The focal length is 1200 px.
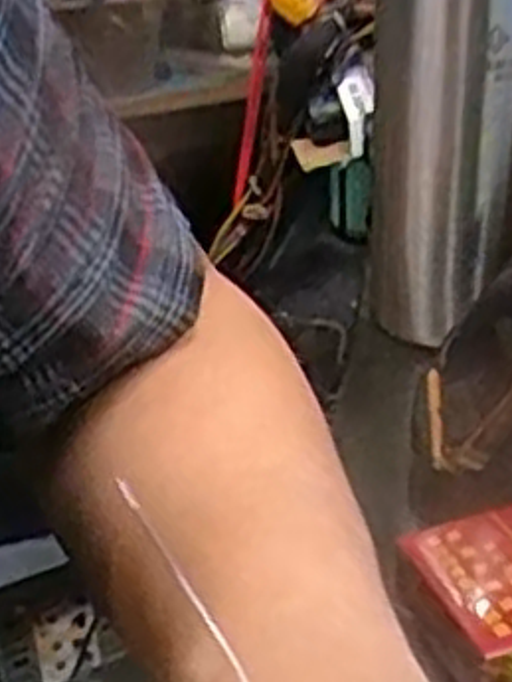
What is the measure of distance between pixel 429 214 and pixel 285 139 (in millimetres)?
287

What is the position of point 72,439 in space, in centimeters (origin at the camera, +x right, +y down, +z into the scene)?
(-5.6, 3.1, 36.9)

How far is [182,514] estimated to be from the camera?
0.32 metres

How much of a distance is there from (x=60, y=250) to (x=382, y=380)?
0.684 ft

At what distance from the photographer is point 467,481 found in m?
0.40

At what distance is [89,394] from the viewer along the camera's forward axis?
37.0 cm

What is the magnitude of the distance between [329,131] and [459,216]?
0.774 feet

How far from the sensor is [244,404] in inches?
14.73

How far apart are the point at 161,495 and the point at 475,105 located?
0.22 metres

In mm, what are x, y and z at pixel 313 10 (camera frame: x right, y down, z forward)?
(36, -204, 762)

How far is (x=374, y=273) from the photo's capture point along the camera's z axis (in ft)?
1.74

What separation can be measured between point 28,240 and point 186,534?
9.5 centimetres

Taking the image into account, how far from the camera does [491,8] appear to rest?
443mm

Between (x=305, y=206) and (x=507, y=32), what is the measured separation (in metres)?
0.44

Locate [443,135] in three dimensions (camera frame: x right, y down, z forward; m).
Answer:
(0.074, -0.080, 0.473)

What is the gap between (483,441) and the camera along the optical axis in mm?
377

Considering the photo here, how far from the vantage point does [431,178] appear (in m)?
0.48

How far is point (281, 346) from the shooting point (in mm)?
416

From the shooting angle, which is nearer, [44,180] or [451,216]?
[44,180]
